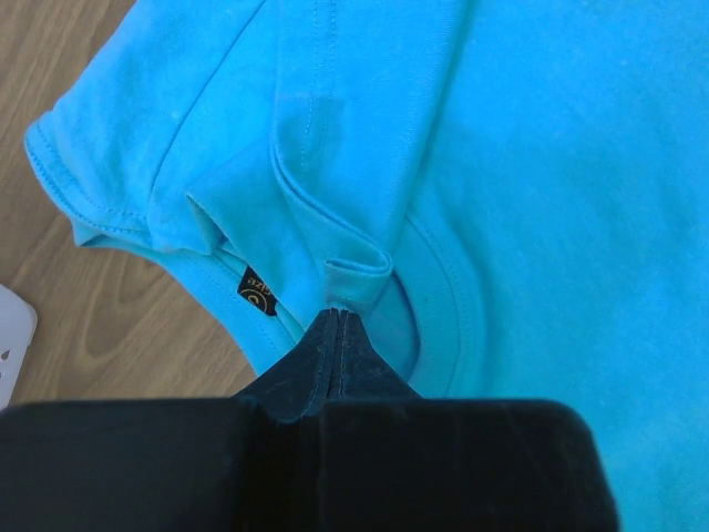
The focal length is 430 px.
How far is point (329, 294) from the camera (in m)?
0.151
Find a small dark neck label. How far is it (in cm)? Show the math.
Pixel: (256, 290)
Edges: (242, 278), (277, 313)
Span in the image = √((277 − 242)² + (313 − 278)²) = 49 px
Actual span ≈ 2.0 cm
Depth = focal length × actual span ÷ span in the image = 430 × 2.0 ÷ 49 = 17.6 cm
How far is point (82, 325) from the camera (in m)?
0.206
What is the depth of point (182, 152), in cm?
16.3
